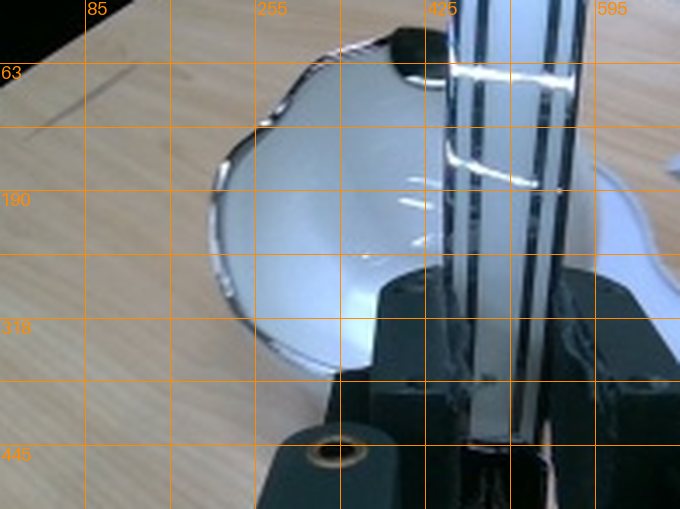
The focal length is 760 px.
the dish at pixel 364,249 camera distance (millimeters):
315
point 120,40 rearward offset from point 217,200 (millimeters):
290
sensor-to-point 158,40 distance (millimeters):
554
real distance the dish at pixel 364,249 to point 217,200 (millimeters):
67
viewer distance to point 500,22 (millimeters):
85
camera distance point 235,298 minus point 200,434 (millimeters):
-50
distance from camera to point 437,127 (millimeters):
285
